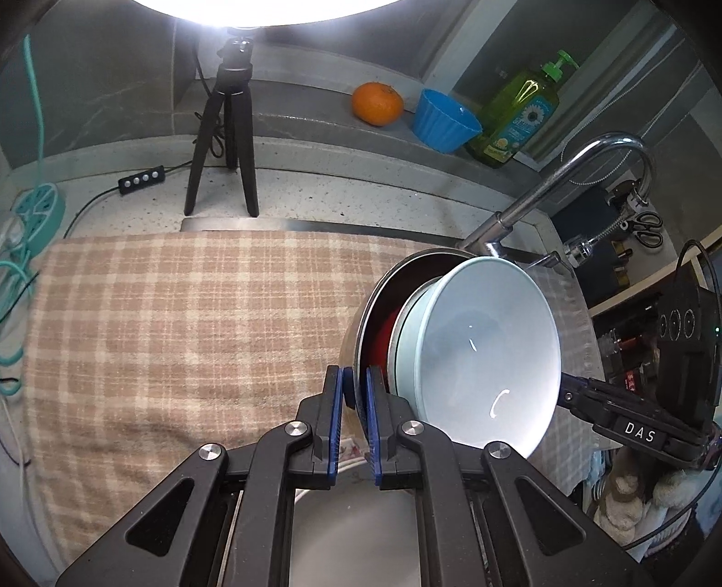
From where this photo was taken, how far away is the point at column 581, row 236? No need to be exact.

37 centimeters.

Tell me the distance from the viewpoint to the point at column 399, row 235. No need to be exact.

40 centimeters.

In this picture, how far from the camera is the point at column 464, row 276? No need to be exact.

13 centimeters.

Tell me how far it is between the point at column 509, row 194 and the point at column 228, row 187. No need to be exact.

53 centimeters.

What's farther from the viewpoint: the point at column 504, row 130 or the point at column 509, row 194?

The point at column 509, row 194.

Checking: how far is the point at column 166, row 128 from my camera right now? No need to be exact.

25 centimeters.

